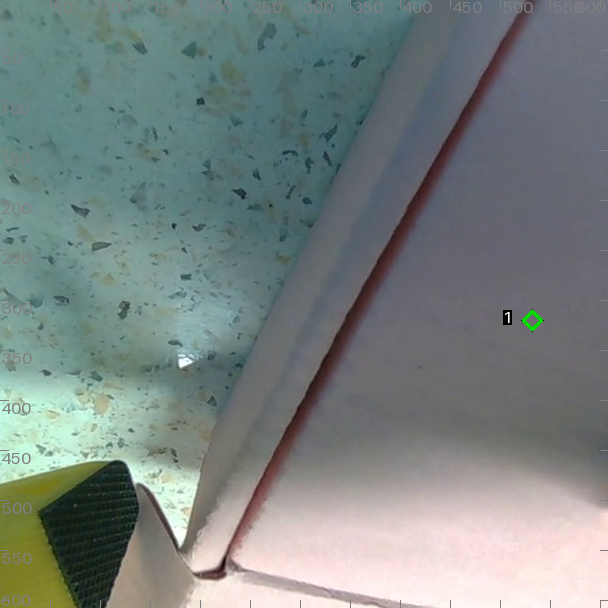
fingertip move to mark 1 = right: 3 centimetres; up: 4 centimetres; forward: 0 centimetres
